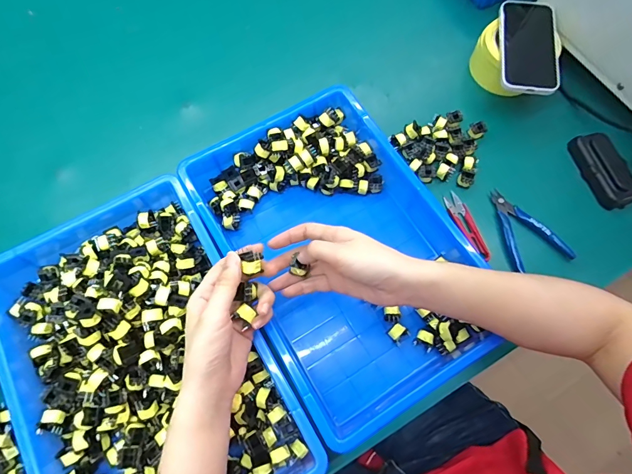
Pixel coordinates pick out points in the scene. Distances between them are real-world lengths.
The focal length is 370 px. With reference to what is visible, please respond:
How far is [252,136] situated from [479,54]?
348 mm

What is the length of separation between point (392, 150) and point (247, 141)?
18.4 centimetres

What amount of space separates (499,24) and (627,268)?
0.477 meters

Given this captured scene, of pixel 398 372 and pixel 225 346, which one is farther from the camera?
pixel 398 372

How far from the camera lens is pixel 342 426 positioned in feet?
1.335

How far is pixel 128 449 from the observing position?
1.175ft

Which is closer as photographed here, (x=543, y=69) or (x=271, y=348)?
(x=271, y=348)

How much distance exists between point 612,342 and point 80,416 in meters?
0.502

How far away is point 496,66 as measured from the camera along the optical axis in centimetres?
50.8

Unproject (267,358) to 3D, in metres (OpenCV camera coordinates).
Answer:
(-0.049, 0.124, 0.379)

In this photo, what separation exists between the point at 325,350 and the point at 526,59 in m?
0.498

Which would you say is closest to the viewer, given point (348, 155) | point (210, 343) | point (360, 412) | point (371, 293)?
point (210, 343)

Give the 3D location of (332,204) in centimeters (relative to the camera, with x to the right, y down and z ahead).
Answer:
(2.2, -4.4, 49.7)

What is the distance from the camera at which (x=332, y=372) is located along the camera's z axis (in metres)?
0.430

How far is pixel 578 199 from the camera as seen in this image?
624mm

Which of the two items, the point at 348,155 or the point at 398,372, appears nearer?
the point at 398,372

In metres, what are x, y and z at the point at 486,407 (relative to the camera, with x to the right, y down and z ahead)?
(0.251, 0.252, 0.552)

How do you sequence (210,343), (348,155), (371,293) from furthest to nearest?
(348,155), (371,293), (210,343)

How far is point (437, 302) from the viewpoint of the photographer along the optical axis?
0.344 metres

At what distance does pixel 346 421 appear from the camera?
40.9 cm

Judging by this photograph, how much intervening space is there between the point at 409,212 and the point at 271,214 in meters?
0.182

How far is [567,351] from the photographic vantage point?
14.22 inches

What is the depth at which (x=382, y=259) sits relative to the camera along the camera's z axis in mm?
332
